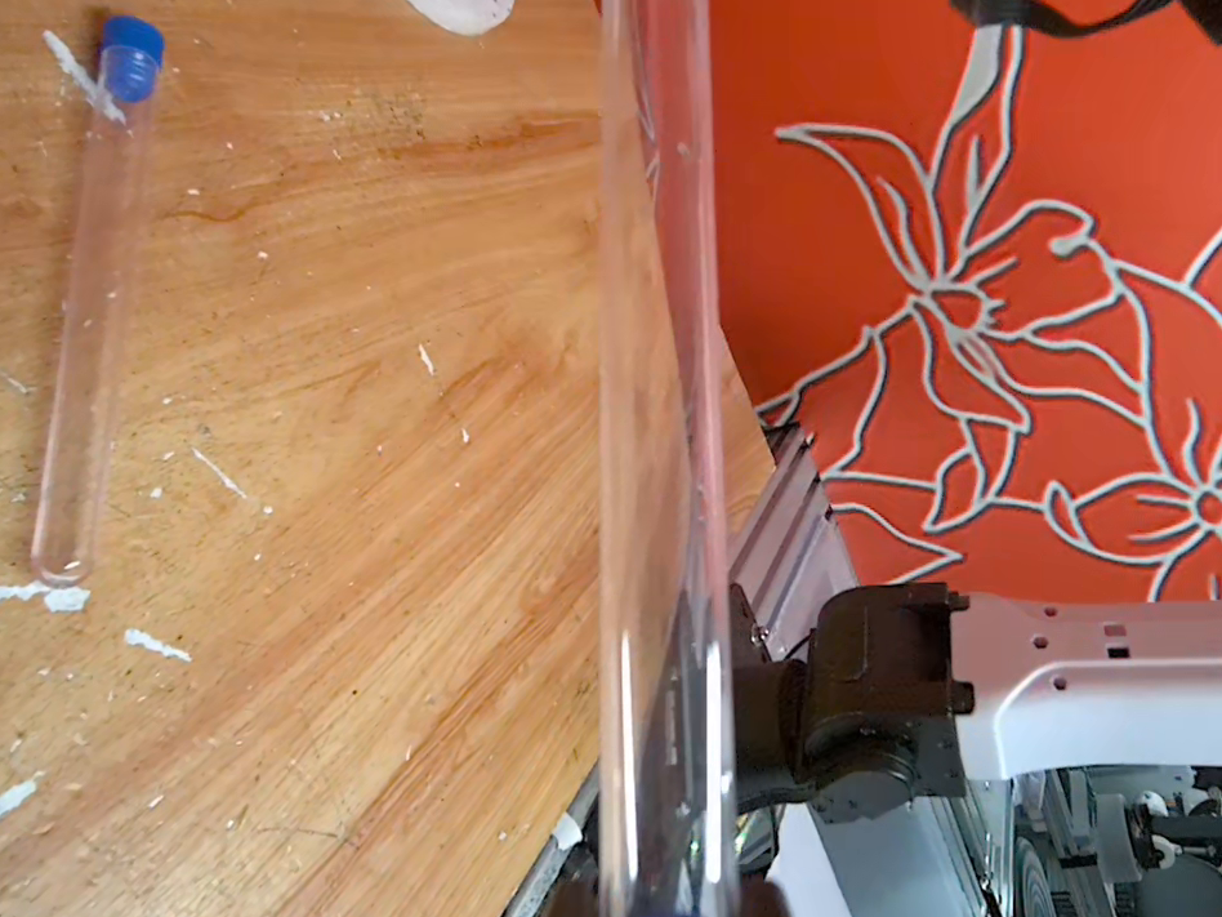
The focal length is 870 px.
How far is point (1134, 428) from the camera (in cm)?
63.2
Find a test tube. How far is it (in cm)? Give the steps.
Position in the image: (133, 45)
Opposite edges: (61, 584), (136, 18)
Apparent size = √((136 − 61)² + (584 − 18)²) = 571 px
Actual size ≈ 15.9 cm
Distance = focal length × actual size ÷ apparent size = 870 × 15.9 ÷ 571 = 24.2 cm
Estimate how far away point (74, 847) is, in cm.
21.0
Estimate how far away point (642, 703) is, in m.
0.095
